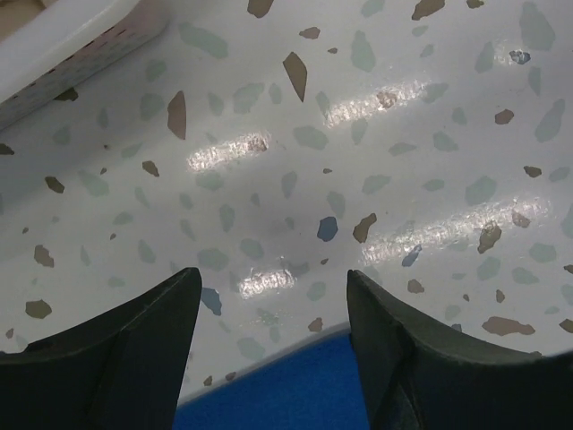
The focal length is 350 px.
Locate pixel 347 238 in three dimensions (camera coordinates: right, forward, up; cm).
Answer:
(3.4, 21.3, -1.3)

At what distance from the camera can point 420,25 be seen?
0.618 feet

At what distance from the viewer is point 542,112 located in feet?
0.629

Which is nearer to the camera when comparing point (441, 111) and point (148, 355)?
point (148, 355)

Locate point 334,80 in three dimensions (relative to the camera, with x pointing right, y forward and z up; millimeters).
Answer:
(24, 197, 78)

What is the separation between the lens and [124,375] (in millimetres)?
78

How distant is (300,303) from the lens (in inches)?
8.80

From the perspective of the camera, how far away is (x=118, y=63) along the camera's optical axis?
204 millimetres

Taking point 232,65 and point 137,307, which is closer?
point 137,307

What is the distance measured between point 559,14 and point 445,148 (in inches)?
3.42

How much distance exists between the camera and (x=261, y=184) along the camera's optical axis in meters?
0.211

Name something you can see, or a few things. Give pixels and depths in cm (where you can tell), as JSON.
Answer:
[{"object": "blue pouch", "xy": [269, 408], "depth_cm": 23.2}, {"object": "white bin", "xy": [63, 63]}]

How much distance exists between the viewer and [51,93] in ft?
0.639

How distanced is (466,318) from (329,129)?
0.145 m

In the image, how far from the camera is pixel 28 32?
0.103 metres

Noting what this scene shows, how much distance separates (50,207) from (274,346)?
0.564 feet

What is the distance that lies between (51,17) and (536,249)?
0.828 feet

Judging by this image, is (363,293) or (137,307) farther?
(363,293)
